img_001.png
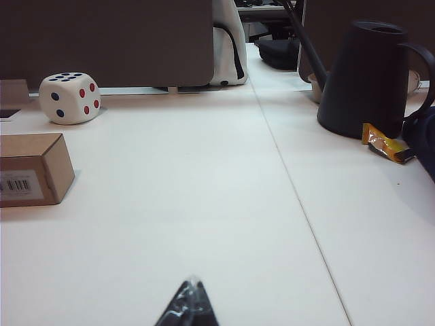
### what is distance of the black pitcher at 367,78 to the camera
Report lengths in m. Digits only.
0.487

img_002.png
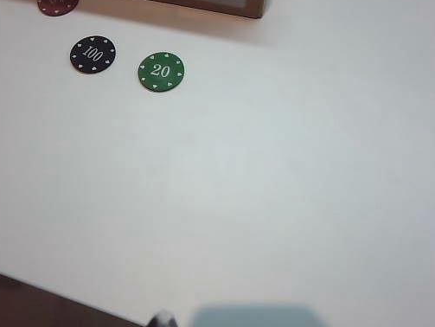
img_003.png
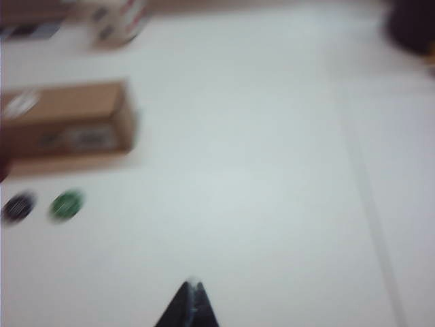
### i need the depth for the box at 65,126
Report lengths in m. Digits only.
0.390

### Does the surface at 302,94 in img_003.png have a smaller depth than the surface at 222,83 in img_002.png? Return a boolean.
false

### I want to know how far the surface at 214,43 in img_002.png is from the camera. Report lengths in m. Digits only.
0.337

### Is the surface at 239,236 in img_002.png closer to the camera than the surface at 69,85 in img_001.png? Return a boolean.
true

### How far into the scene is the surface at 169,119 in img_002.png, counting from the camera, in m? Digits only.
0.306

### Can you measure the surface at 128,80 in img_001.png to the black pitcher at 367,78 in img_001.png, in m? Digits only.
0.513

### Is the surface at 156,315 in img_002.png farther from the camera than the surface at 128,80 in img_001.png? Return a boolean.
false

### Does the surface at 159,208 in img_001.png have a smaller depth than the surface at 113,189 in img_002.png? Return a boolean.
false

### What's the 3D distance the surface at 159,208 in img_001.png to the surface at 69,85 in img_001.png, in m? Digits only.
0.338

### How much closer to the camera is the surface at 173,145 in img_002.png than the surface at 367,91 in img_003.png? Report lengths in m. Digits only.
0.155

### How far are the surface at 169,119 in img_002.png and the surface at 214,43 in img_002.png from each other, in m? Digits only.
0.082

